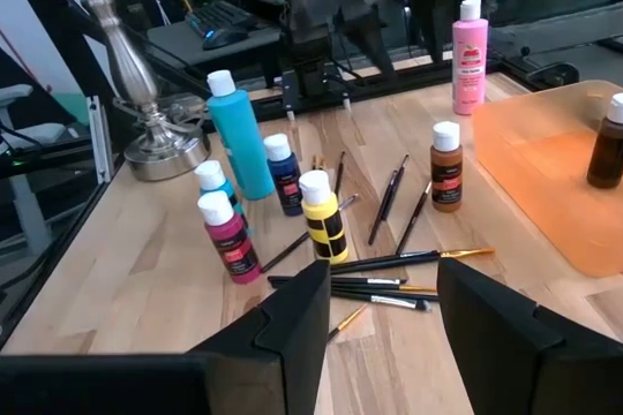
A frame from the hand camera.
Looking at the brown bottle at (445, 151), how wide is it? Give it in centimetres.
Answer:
3.1
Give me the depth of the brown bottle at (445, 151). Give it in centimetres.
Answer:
38.3
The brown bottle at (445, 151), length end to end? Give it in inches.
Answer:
4.0
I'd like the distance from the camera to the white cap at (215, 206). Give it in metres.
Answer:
0.334
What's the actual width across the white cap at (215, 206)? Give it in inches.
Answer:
1.0
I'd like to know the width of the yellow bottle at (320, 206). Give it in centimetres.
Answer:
3.1
